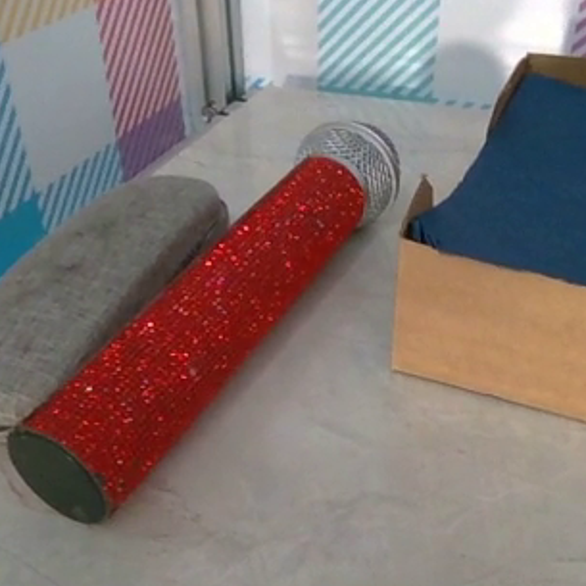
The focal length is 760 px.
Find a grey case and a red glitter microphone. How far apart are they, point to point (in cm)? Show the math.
Grey case: pixel (77, 298), depth ≈ 26.9 cm
Red glitter microphone: pixel (212, 337), depth ≈ 25.6 cm
Gap across the image ≈ 5.1 cm
Depth gap = 26.9 − 25.6 = 1.3 cm
Total distance = √(gap across the image² + depth gap²) = √(5.1² + 1.3²) = 5.3 cm
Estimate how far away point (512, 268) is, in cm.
23.3
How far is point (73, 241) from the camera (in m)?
0.30
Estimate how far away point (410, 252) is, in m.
0.25
